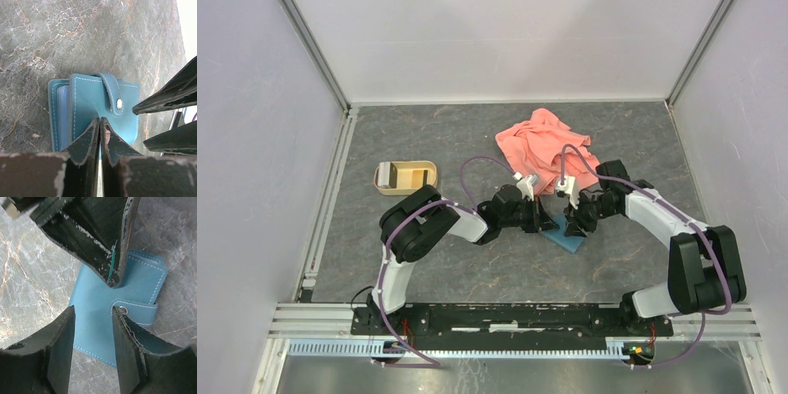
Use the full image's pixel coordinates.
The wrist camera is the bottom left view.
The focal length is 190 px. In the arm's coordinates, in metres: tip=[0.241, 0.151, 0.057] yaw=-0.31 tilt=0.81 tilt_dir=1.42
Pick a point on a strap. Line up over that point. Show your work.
Strap: pixel (138, 312)
Spot straight below the gripper: (98, 303)
Error right in the image ≈ 0.036 m
Error up in the image ≈ -0.006 m
Image right, in the arm's axes = (cos(yaw), sin(yaw)) = (cos(-0.31), sin(-0.31)) = (0.952, -0.305)
Image up, in the arm's axes = (-sin(yaw), cos(yaw)) = (0.305, 0.952)
Move = error right · image right + error up · image up = 0.036 · (0.952, -0.305) + (-0.006) · (0.305, 0.952) = (0.032, -0.017) m
Target = tip + move = (0.241, 0.151) + (0.032, -0.017) = (0.273, 0.134) m
Length of the move = √(0.032² + (-0.017)²) = 0.036 m
Lined up before moving (within 0.02 m)? 0.036 ≥ 0.02, so no
